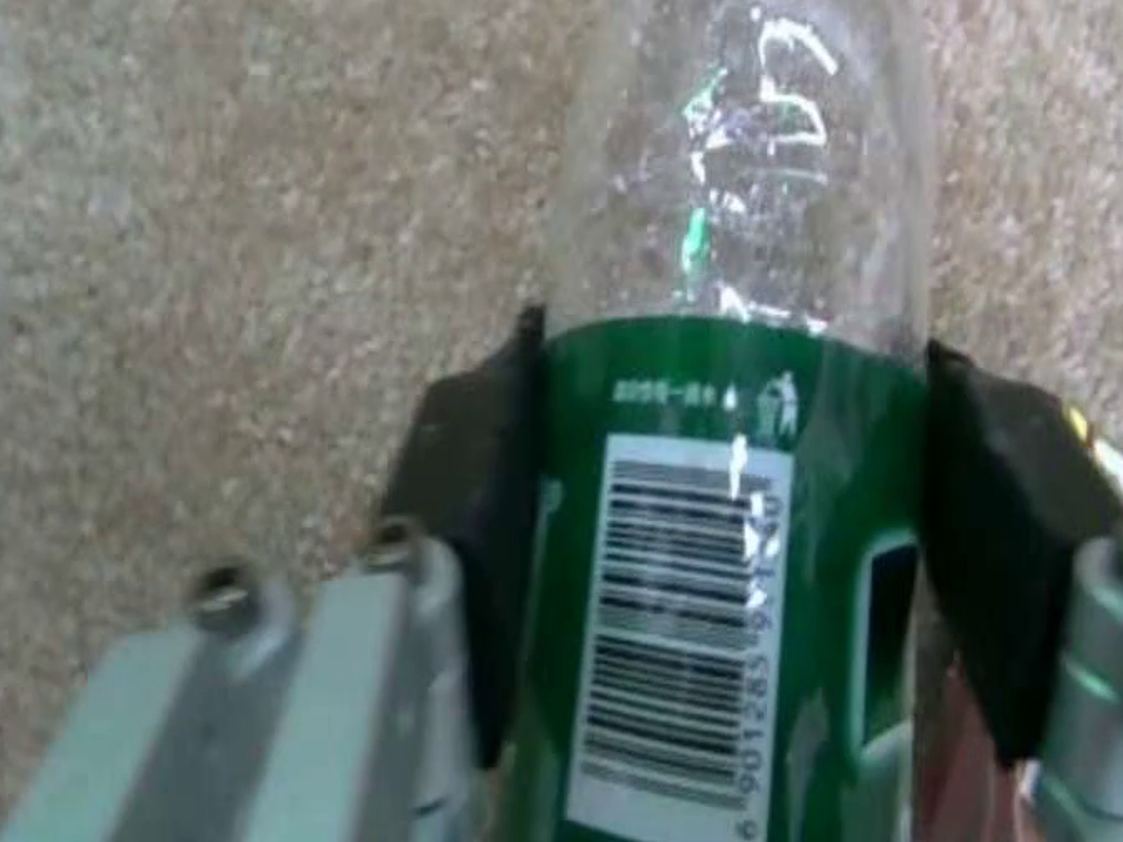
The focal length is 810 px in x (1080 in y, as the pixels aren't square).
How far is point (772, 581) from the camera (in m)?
0.093
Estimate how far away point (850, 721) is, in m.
0.095
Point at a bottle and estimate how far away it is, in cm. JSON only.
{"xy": [711, 744], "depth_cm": 9.0}
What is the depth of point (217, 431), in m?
0.137
